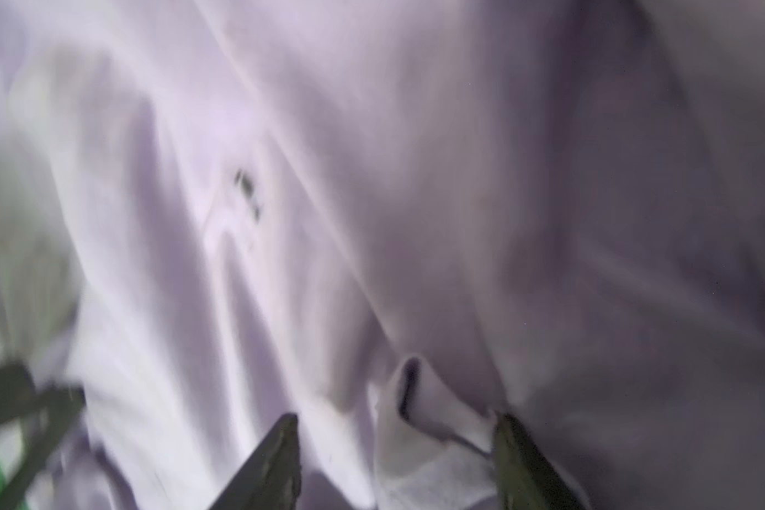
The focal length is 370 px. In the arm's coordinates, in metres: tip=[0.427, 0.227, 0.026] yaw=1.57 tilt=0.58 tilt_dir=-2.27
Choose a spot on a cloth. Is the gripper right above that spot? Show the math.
Cloth: at (297, 137)
Spot straight below the gripper: (402, 420)
Offset right in the picture ≈ -0.030 m
Offset up in the picture ≈ 0.071 m
Picture right, in the arm's axes = (cos(yaw), sin(yaw)) = (cos(1.57), sin(1.57)) = (0.001, 1.000)
Picture up, in the arm's axes = (-sin(yaw), cos(yaw)) = (-1.000, 0.001)
Move = offset right × picture right + offset up × picture up = -0.030 × (0.001, 1.000) + 0.071 × (-1.000, 0.001) = (-0.071, -0.030) m
New position = tip + move = (0.427, 0.227) + (-0.071, -0.030) = (0.356, 0.197) m
Distance to move = √((-0.071)² + (-0.030)²) = 0.077 m
Lined up (within 0.02 m)? 0.077 ≥ 0.02, so no
